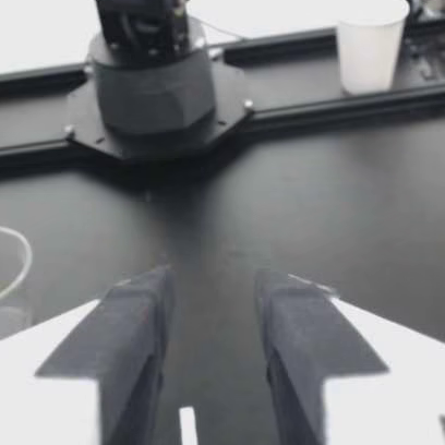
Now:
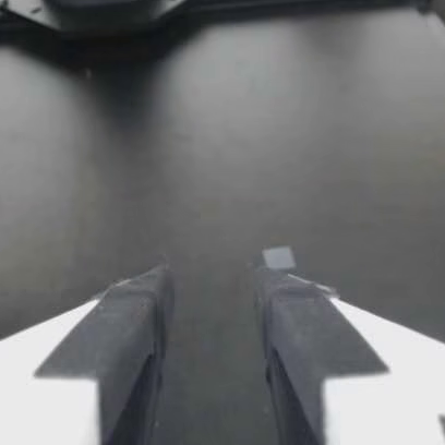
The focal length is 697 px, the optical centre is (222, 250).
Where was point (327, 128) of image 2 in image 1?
[372, 238]
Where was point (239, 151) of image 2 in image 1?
[290, 264]
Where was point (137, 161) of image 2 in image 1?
[196, 278]
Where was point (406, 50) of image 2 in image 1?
[444, 158]
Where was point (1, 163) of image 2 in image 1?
[72, 284]
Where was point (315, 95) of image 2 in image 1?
[359, 206]
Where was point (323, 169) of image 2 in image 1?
[370, 279]
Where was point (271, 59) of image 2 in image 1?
[316, 173]
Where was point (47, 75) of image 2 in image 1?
[111, 199]
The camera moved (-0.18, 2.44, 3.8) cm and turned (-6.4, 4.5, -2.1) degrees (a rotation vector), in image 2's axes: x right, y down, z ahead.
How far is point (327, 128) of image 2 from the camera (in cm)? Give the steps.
In image 1: (372, 238)
Lens distortion: small
Corrected for the turn = (372, 238) rotated by (6.4, -4.5, 2.1) degrees = (318, 165)
Parallax in y = 165 - 128 = 37 px
Pixels from centre = 165 - 250 = -85 px
Depth = (focal length * move down - pixels from centre * move ahead) / parallax = (697 * 2.44 - (-85) * 3.8) / 37 = (1700.68 - (-323)) / 37 = 2023.68 / 37 = 54.7 cm
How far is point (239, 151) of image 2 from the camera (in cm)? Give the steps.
In image 1: (290, 264)
Lens distortion: small
Corrected for the turn = (290, 264) rotated by (6.4, -4.5, 2.1) degrees = (236, 188)
Parallax in y = 188 - 151 = 37 px
Pixels from centre = 188 - 250 = -62 px
Depth = (focal length * move down - pixels from centre * move ahead) / parallax = (697 * 2.44 - (-62) * 3.8) / 37 = (1700.68 - (-235.6)) / 37 = 1936.28 / 37 = 52.3 cm
